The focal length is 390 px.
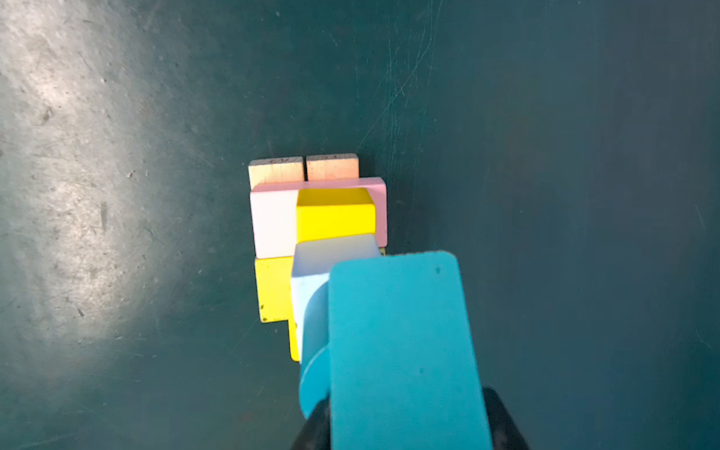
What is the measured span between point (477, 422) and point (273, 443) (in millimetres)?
207

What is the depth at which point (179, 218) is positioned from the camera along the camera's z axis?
20.3 cm

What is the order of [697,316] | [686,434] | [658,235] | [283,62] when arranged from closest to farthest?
[283,62]
[658,235]
[697,316]
[686,434]

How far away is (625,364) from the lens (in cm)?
26.7

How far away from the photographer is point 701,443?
30.1 centimetres

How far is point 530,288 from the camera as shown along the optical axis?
23.9cm

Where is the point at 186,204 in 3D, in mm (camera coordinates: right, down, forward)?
(-84, -11, 201)

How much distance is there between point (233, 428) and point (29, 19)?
21.4 centimetres

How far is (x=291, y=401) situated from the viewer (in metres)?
0.243

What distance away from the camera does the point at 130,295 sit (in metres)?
0.212

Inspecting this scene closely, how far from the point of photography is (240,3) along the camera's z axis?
0.577 feet

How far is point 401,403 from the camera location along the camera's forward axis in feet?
0.254

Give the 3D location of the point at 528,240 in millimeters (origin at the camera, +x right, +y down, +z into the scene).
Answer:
(103, 8, 229)

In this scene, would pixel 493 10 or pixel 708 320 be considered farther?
pixel 708 320

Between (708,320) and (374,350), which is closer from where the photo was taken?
(374,350)

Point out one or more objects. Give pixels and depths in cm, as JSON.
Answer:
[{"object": "teal house-shaped block", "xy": [401, 368], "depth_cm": 7.9}]

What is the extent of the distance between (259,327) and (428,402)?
164 mm

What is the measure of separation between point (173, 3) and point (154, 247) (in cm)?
10.8
